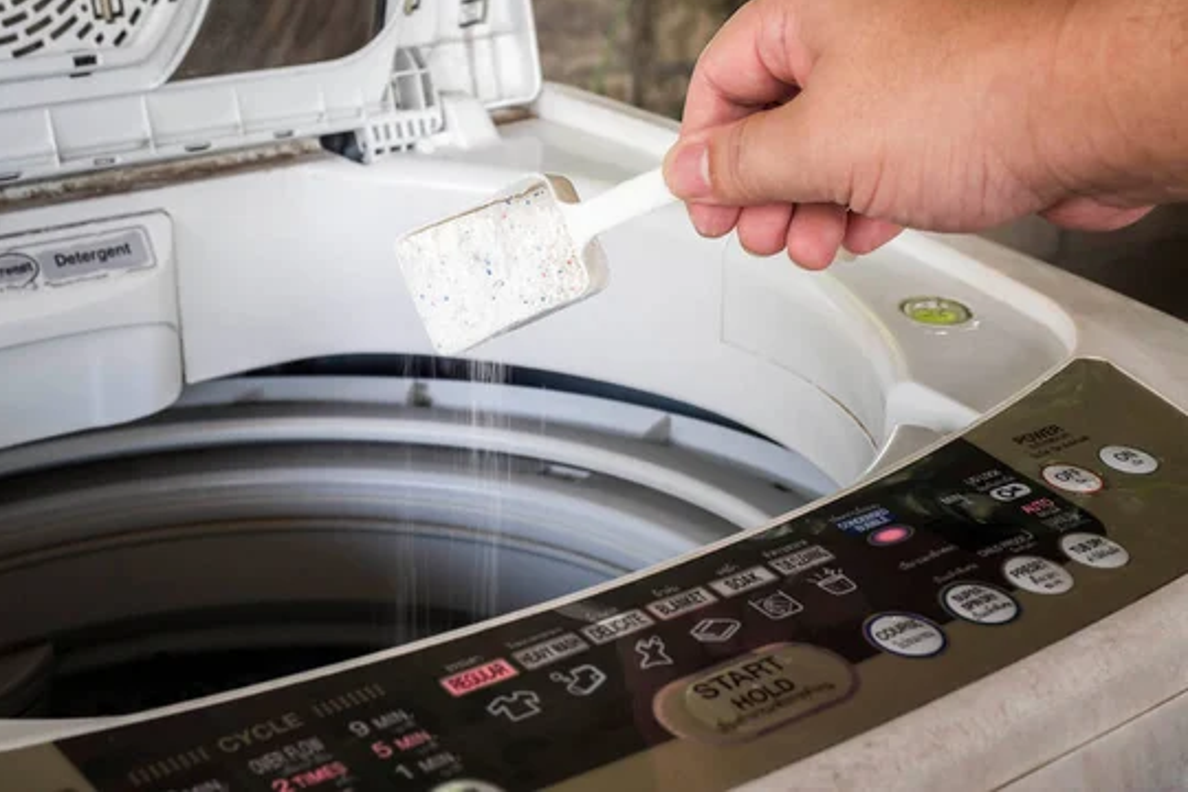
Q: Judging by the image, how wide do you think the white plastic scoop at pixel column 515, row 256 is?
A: 3.7 centimeters, roughly.
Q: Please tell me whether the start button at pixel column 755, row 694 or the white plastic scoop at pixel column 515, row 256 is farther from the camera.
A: the white plastic scoop
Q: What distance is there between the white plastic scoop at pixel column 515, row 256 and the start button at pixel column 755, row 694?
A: Straight line: 18.6 centimeters.
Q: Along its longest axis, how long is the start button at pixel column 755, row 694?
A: Around 4.6 centimeters long.
